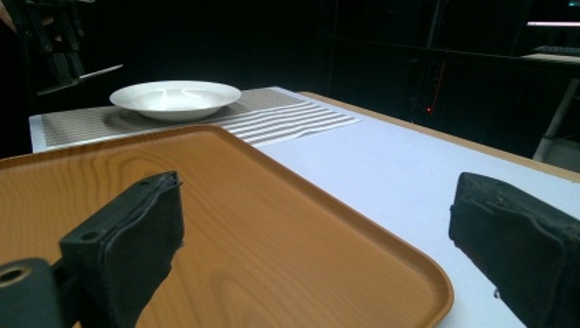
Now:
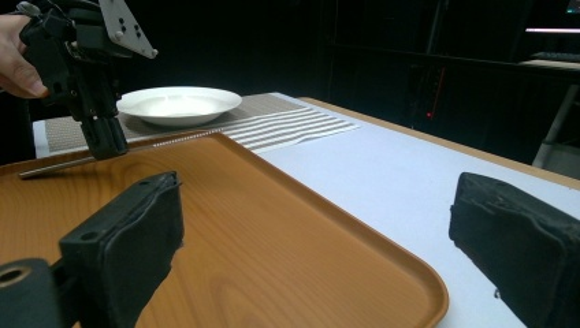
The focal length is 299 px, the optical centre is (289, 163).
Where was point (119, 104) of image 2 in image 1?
[117, 99]
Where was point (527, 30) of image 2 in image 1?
[528, 24]
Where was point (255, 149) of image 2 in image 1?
[254, 144]
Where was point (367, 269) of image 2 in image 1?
[370, 264]
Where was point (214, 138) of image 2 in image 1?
[213, 133]
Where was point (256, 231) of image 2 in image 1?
[257, 226]
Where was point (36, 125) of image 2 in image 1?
[32, 119]
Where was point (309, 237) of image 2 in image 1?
[311, 231]
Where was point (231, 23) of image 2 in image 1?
[230, 17]
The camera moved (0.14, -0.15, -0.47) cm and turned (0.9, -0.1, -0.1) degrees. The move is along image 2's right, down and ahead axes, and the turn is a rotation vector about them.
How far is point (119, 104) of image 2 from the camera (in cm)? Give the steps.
Match in image 1: (117, 99)
Lens distortion: small
Corrected for the turn = (117, 99) rotated by (-0.9, 0.1, 0.1) degrees = (118, 104)
Shift in x = 118 − 119 = -1 px, too small to triangulate
Depth by eye ≈ 49.3 cm
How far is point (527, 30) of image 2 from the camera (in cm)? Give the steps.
Match in image 1: (528, 24)
Lens distortion: small
Corrected for the turn = (528, 24) rotated by (-0.9, 0.1, 0.1) degrees = (527, 30)
Shift in x = 527 − 527 = 0 px, too small to triangulate
Depth by eye ≈ 130.0 cm
